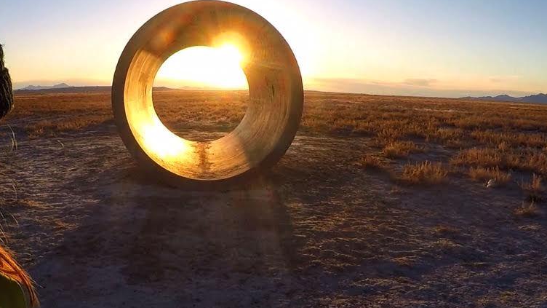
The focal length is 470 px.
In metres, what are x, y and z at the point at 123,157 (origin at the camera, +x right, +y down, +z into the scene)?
(-3.15, 0.07, 9.50)

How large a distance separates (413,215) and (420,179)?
172cm

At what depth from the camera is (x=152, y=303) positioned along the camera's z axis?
4.29 meters

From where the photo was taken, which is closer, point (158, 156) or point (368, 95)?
point (158, 156)

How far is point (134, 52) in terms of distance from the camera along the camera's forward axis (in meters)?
6.80

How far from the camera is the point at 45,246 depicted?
17.2 feet

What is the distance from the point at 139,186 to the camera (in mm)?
7541

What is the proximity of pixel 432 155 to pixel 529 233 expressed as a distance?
5272mm

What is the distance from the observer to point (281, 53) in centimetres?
734

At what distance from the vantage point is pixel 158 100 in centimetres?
3849

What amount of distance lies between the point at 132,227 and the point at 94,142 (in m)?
6.34

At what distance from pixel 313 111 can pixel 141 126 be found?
733 inches

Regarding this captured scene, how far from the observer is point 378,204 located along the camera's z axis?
24.8ft

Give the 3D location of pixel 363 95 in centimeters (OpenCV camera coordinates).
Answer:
(1324, -876, 7434)

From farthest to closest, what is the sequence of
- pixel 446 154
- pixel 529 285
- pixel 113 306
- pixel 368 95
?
pixel 368 95 → pixel 446 154 → pixel 529 285 → pixel 113 306

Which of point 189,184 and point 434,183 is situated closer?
point 189,184

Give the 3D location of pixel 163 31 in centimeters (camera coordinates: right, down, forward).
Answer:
(-166, -183, 693)

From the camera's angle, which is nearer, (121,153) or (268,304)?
(268,304)

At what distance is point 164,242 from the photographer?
5.59m

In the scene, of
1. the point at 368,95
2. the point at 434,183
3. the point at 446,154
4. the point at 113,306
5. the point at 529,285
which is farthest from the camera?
the point at 368,95

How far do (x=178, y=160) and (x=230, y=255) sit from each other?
10.2ft

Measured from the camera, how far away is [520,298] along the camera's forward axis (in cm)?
500

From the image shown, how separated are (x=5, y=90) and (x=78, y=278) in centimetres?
363
